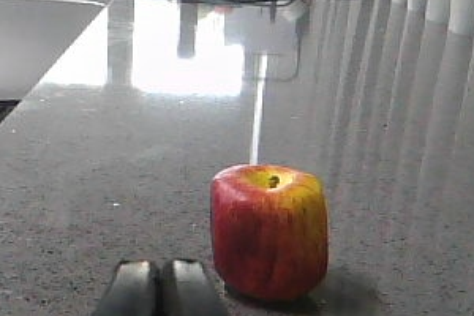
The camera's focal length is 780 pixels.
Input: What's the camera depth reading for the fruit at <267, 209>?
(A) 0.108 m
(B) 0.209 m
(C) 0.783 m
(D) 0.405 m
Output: D
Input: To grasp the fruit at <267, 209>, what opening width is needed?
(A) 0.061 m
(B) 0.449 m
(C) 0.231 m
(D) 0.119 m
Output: A
